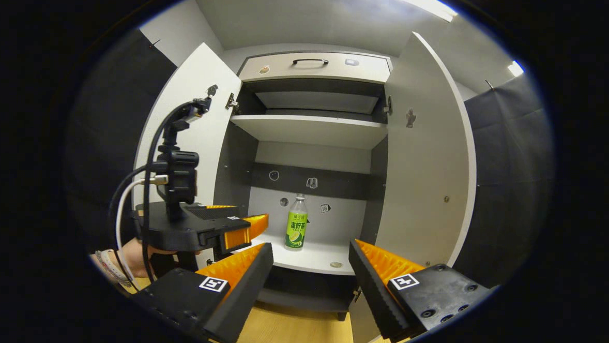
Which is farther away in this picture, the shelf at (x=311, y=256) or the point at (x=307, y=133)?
the point at (x=307, y=133)

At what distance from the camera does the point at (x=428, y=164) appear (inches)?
around 7.6 inches

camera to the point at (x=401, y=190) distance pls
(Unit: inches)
around 11.1 inches

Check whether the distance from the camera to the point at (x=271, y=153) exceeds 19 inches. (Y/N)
Y

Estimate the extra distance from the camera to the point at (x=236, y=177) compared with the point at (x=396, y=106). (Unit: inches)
around 9.2 inches

